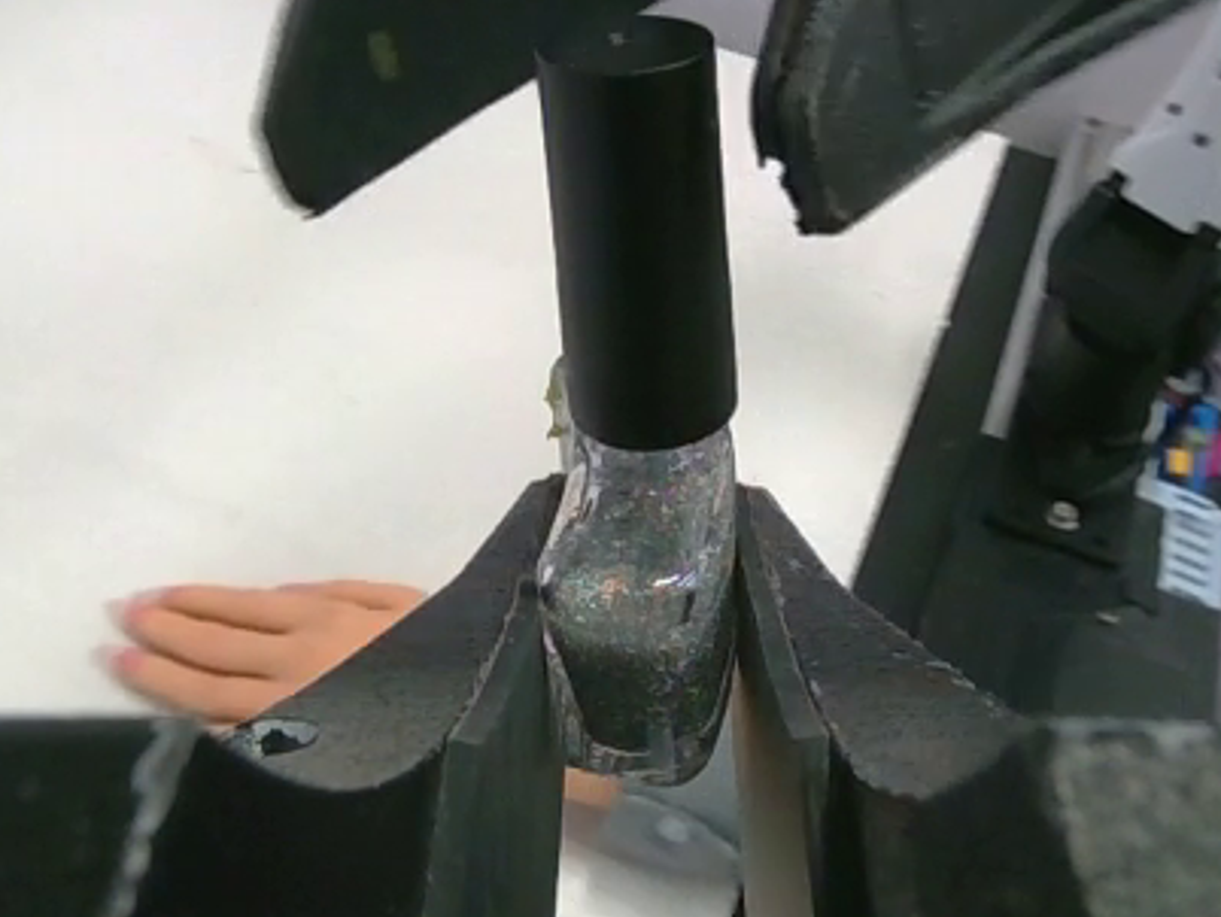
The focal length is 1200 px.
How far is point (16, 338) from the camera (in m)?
0.595
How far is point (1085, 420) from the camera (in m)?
0.586
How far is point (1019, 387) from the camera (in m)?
0.631
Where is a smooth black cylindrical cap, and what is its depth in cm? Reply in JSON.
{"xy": [630, 89], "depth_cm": 9.4}
